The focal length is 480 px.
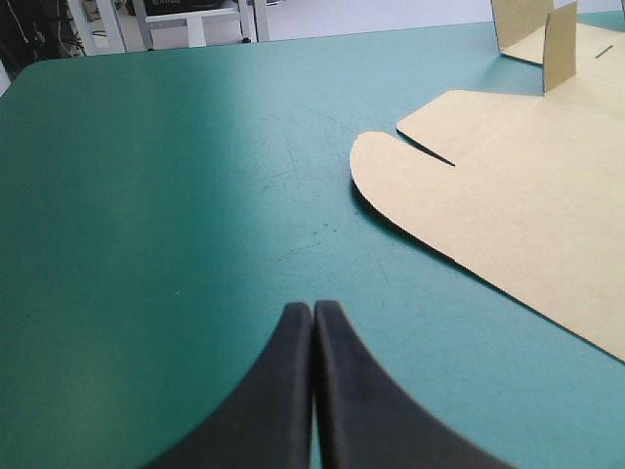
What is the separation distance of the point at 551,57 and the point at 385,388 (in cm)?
57.4

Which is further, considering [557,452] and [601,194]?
[601,194]

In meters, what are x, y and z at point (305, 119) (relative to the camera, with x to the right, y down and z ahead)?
(-0.004, -0.100, 0.531)

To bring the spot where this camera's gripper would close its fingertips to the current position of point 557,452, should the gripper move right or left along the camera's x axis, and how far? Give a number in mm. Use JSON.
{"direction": "right", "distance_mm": 127}

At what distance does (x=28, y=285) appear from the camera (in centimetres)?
35.3

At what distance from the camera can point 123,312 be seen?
331 millimetres

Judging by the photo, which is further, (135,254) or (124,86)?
(124,86)

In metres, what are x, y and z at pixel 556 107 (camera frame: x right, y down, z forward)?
(0.269, -0.112, 0.531)

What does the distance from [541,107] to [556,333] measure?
0.309 metres

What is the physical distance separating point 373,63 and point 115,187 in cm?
37.2

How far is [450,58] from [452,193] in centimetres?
30.1

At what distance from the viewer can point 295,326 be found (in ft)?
0.331

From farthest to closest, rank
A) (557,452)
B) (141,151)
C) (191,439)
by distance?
(141,151) → (557,452) → (191,439)

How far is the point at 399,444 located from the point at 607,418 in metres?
0.267

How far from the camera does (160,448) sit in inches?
10.23

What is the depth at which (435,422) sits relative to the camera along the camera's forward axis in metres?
0.069

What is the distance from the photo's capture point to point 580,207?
401mm

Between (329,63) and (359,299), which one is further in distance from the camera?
(329,63)

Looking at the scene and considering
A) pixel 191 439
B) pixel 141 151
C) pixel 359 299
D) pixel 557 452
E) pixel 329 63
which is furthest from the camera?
pixel 329 63

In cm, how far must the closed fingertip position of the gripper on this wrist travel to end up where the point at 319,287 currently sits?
22.4

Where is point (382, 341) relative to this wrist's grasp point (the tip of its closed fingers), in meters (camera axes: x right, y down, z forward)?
(0.045, 0.052, 0.187)

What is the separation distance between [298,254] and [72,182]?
0.234 m

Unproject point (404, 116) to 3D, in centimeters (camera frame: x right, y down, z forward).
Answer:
(10.5, -10.2, 52.8)

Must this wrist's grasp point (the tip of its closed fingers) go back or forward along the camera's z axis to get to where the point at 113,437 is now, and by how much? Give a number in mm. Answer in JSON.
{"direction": "forward", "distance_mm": 145}

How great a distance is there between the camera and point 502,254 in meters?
0.362

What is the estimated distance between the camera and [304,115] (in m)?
0.539

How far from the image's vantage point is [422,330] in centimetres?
31.2
